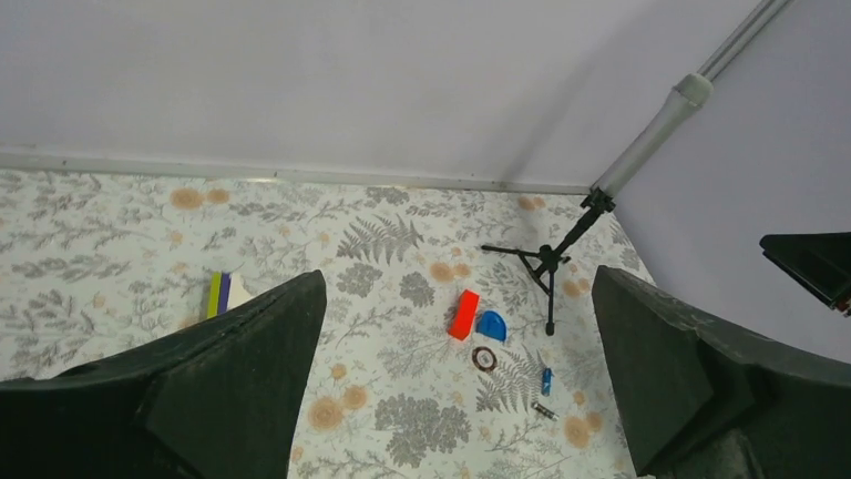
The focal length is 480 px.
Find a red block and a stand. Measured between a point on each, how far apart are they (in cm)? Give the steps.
Red block: at (462, 324), depth ≈ 70.2 cm
Stand: at (600, 202), depth ≈ 73.8 cm
Difference across the image ≈ 27.9 cm
Depth difference = 73.8 − 70.2 = 3.6 cm
Distance = √(difference across the image² + depth difference²) = √(27.9² + 3.6²) = 28.1 cm
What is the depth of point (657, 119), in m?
0.676
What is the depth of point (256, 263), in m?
0.647
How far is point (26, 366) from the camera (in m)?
0.470
